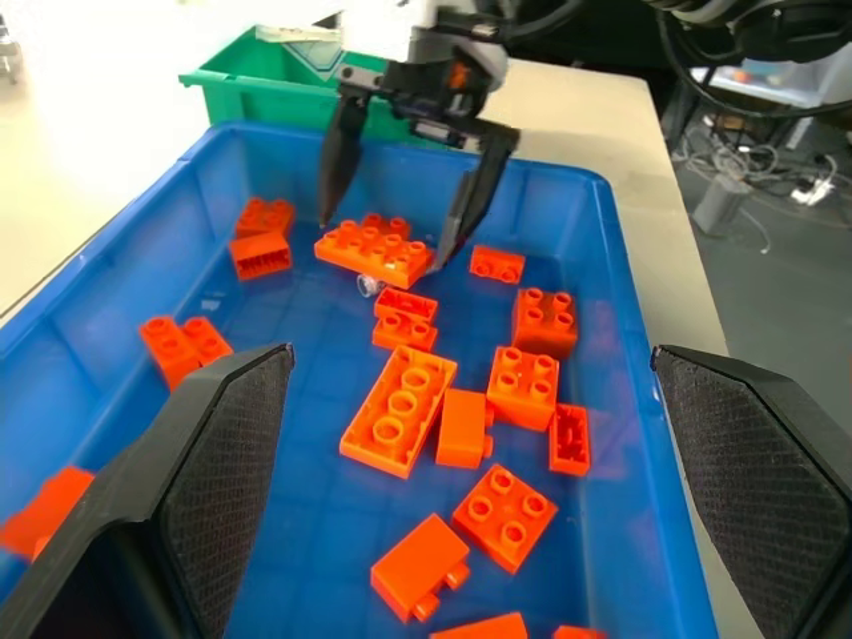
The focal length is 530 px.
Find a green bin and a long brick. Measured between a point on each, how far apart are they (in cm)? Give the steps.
Green bin: at (241, 93), depth ≈ 31.9 cm
Long brick: at (374, 252), depth ≈ 28.0 cm
Difference in the image plane ≈ 13.4 cm
Depth difference = 31.9 - 28.0 = 3.9 cm
Distance = √(difference in the image plane² + depth difference²) = √(13.4² + 3.9²) = 14.0 cm
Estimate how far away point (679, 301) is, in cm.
32.5
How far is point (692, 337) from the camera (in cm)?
30.1
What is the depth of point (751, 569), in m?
0.071
